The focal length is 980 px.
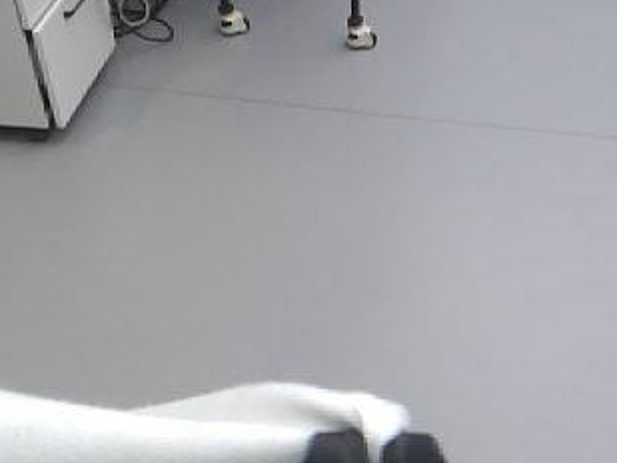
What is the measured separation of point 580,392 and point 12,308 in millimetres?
819

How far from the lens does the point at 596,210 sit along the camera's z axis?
155.8 centimetres

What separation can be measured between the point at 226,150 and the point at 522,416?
73.3cm

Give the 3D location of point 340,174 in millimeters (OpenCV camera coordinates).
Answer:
(54, -96, 1663)

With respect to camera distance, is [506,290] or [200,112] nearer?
[506,290]

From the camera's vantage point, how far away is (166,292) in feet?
4.831

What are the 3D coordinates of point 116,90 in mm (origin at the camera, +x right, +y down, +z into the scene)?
(-364, -268, 1909)

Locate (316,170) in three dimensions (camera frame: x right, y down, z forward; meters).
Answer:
(0.014, -0.104, 1.677)

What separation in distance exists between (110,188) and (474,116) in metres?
0.650

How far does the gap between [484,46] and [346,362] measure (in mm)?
867

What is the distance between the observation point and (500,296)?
1.424m

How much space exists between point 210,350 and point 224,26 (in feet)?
3.005

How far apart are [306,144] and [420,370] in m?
0.550

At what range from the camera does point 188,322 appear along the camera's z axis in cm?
142.2

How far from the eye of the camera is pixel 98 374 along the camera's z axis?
4.485 ft

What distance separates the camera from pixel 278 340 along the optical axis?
138.6 cm

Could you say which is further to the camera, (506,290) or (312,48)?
(312,48)

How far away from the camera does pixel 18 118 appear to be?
1.784m

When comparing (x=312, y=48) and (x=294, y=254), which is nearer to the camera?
(x=294, y=254)

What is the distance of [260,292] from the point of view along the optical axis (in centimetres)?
146.0

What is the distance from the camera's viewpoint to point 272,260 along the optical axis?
150.9cm
